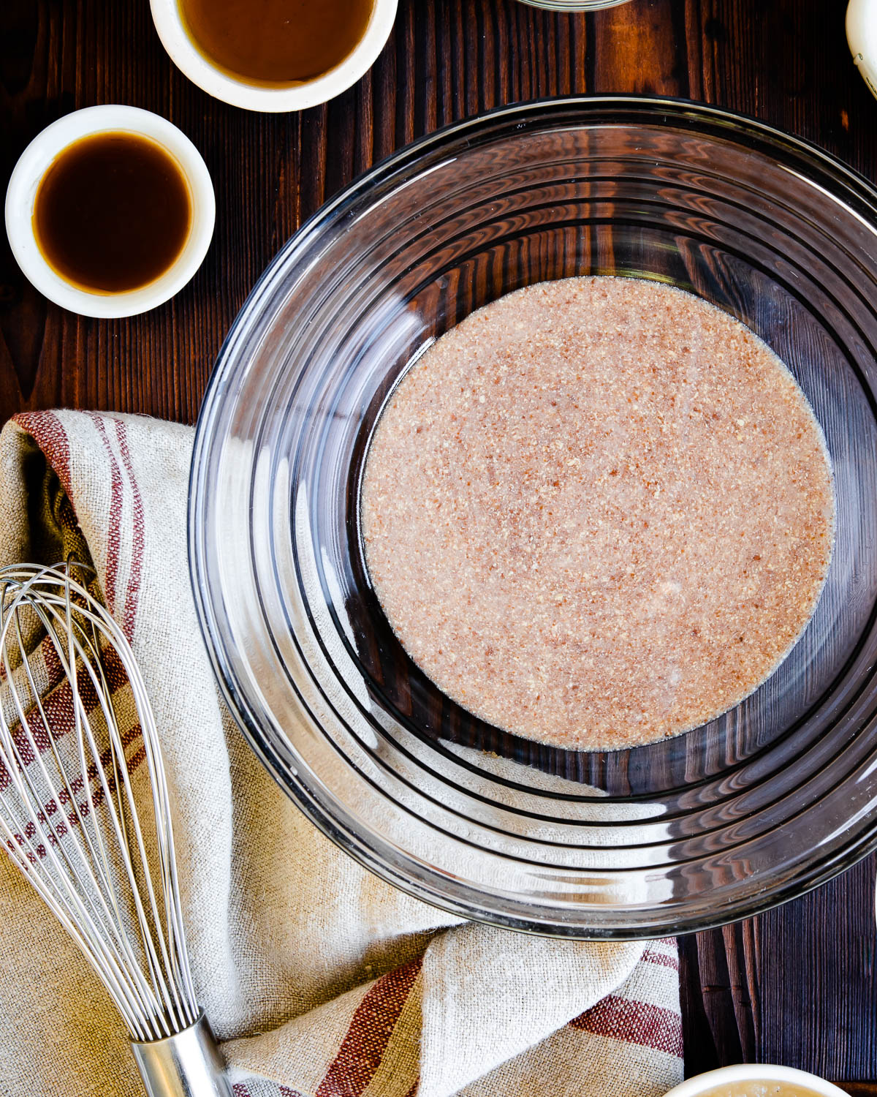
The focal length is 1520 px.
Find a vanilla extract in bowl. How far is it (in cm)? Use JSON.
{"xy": [112, 212], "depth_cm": 49.3}
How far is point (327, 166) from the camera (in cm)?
49.6
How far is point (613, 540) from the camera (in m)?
0.489
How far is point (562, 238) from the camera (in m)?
0.502
